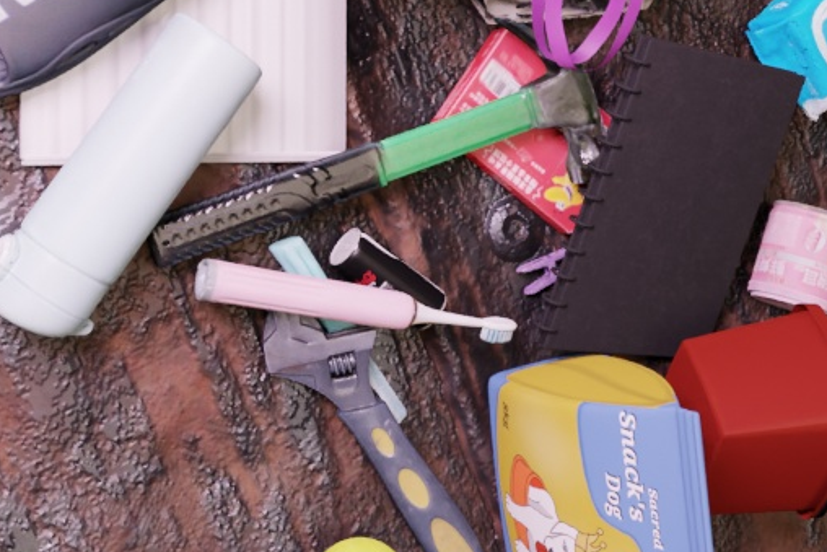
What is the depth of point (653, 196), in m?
1.07
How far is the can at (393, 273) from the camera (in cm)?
101.5
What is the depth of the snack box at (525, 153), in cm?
107.2
